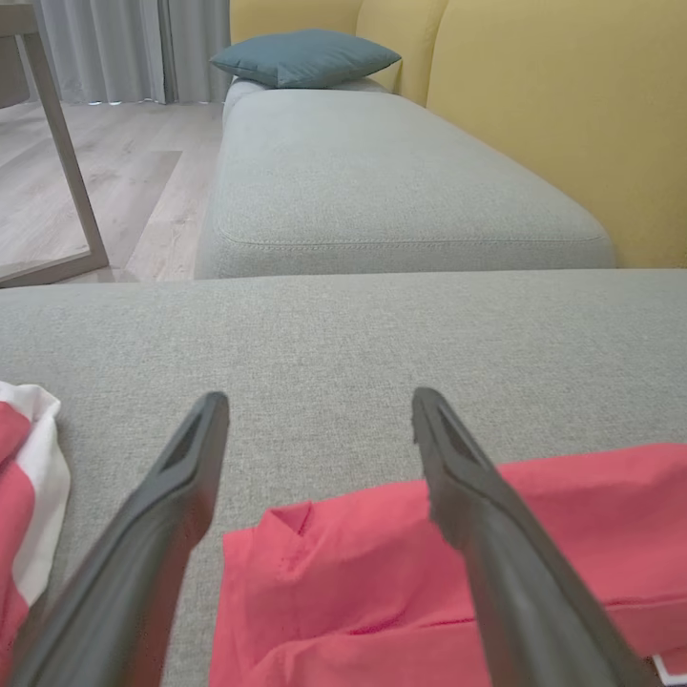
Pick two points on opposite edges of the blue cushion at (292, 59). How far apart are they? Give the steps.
True size ≈ 66.0 cm
Opposite edges: (211, 59), (401, 59)
Size in the image = 401 - 211 = 190 px
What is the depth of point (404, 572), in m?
0.161
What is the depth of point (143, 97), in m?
3.207
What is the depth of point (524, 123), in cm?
88.1
